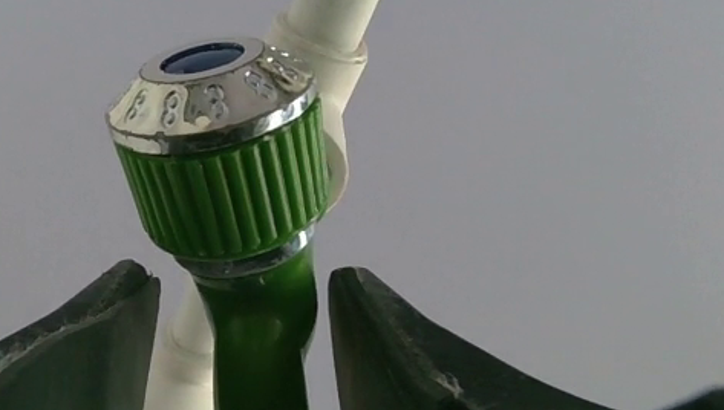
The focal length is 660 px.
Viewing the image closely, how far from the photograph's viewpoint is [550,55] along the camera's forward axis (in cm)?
70.0

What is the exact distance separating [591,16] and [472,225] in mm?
243

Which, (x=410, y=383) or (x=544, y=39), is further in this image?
(x=544, y=39)

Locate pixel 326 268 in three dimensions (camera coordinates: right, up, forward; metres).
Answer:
(-0.039, -0.065, 0.687)

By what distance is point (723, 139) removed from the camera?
774 mm

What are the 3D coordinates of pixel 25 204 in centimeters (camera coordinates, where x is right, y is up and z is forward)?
(-32.9, 0.0, 60.3)

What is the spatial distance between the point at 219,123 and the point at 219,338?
0.143 feet

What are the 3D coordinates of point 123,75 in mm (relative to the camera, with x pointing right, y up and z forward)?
(-229, 124, 603)

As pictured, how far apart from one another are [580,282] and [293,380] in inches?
27.13

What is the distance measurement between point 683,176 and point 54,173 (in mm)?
660

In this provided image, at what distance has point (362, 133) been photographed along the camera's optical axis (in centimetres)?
66.8

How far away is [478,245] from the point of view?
0.725m

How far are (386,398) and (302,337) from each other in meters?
0.040

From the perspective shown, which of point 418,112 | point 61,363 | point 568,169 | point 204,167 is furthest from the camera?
point 568,169

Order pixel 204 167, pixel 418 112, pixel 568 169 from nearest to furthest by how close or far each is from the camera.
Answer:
pixel 204 167 → pixel 418 112 → pixel 568 169

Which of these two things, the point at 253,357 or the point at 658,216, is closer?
the point at 253,357

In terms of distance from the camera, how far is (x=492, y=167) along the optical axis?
710 millimetres

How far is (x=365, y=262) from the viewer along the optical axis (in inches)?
27.43

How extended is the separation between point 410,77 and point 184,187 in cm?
58.3

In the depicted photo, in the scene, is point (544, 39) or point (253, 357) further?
point (544, 39)

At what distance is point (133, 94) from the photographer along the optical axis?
0.351 feet

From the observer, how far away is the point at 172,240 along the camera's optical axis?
0.111m

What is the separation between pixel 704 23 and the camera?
739 millimetres
